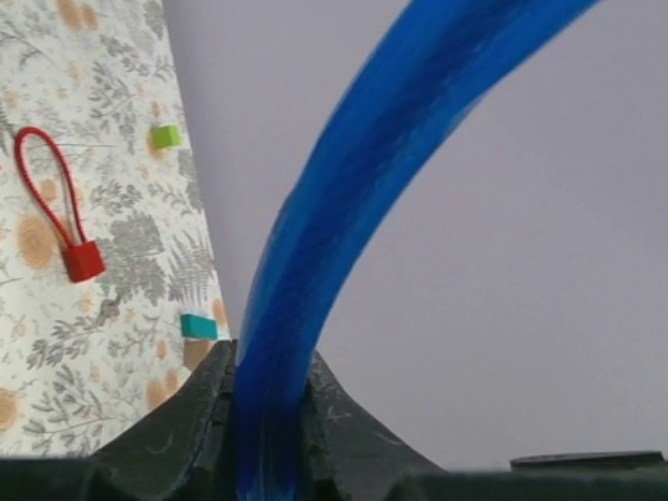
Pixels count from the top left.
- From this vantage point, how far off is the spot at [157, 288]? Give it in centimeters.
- The spot at [157, 288] sits 69 cm from the camera.
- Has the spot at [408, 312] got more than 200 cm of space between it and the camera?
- No
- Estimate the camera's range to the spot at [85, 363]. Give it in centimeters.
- Seen from the camera, the spot at [85, 363] lies at a depth of 54 cm.
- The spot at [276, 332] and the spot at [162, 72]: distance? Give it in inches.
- Measured point to point, the spot at [276, 332] and the spot at [162, 72] are 31 in apart.
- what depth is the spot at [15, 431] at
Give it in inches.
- The spot at [15, 431] sits 17 in from the camera.
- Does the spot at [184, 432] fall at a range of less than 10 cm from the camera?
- Yes
